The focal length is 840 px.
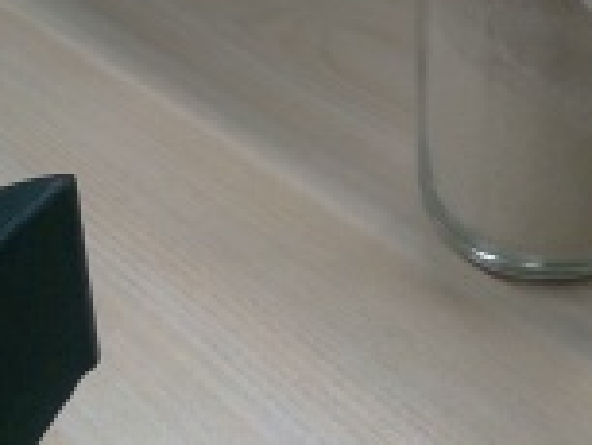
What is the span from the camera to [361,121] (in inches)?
10.01

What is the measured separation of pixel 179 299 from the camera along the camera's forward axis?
0.204 m

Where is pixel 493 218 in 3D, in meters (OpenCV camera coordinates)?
(0.045, -0.001, 0.185)

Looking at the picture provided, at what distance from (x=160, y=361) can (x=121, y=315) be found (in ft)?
0.059

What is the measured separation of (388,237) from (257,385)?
0.177ft

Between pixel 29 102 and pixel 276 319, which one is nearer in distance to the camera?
pixel 276 319

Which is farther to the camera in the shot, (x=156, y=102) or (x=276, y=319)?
(x=156, y=102)

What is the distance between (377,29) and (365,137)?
2.56 inches

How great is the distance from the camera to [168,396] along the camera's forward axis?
182 millimetres

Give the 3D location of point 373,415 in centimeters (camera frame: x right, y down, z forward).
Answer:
(1.6, 3.9, 17.5)

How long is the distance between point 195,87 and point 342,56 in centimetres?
5.0

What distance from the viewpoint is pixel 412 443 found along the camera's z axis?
0.169m

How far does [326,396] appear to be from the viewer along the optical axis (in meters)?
0.179

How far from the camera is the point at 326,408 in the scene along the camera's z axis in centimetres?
17.7

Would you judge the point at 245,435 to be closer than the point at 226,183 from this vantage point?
Yes

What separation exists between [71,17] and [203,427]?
0.193 m

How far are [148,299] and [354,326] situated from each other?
4.9 cm

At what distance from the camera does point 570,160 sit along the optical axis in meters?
0.168

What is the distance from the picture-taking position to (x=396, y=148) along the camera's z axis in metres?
0.242

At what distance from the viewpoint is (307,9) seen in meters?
0.313

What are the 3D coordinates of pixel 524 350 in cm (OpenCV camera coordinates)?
(5.1, 2.8, 18.4)
